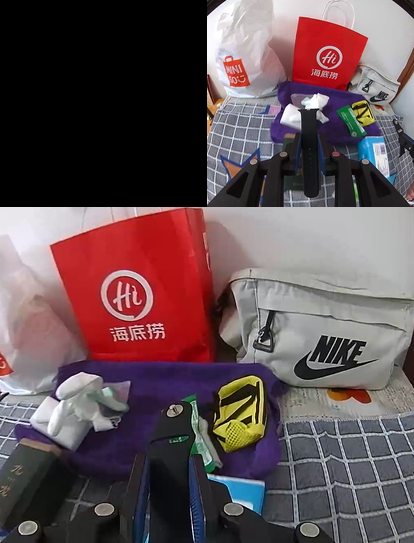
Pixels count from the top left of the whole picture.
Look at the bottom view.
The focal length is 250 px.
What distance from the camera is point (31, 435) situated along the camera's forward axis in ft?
0.907

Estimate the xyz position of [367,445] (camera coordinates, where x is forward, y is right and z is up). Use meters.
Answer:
(0.286, 0.228, -0.089)

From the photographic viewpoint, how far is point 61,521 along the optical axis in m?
0.222

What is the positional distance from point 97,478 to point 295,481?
23.9 cm

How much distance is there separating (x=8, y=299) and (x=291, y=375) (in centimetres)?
46.9

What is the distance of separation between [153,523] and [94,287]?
1.178 ft

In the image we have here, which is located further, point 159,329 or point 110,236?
point 159,329

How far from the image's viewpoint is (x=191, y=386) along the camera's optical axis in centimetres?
39.8

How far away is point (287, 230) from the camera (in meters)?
0.379

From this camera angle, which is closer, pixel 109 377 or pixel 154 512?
pixel 154 512

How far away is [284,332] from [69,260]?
13.65 inches

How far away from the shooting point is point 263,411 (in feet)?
0.952

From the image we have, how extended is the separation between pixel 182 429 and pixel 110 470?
172 mm

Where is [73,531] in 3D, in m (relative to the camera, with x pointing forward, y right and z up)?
(0.052, -0.036, -0.044)

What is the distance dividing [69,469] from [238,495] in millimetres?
207

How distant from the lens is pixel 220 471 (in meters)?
0.272

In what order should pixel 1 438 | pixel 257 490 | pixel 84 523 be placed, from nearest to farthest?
pixel 84 523
pixel 257 490
pixel 1 438

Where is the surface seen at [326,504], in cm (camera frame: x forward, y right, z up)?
(22.5, 13.7, -13.6)

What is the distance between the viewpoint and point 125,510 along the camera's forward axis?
2.67 inches

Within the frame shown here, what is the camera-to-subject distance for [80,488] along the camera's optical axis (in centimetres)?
26.0

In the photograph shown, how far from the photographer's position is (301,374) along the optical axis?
36.8 cm

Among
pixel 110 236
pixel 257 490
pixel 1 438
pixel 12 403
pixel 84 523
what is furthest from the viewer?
pixel 12 403

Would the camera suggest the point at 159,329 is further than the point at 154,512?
Yes
